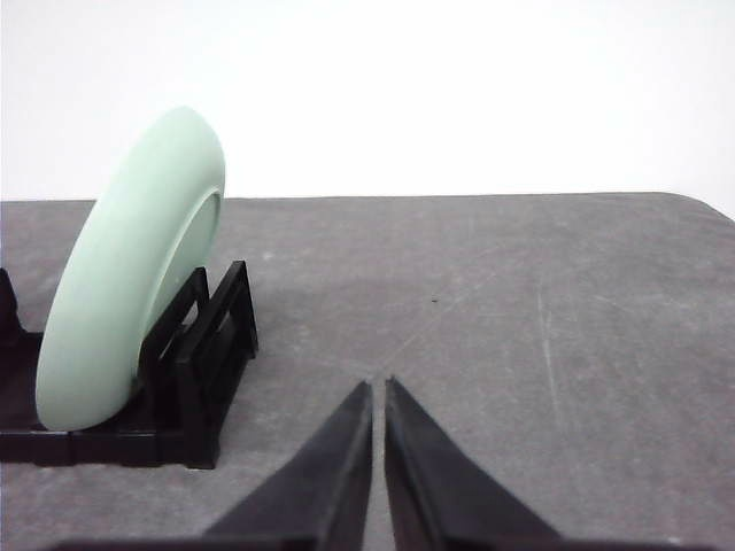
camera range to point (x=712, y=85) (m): 0.659
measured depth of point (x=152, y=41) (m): 0.638
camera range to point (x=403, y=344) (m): 0.407
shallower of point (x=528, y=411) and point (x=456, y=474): point (x=456, y=474)
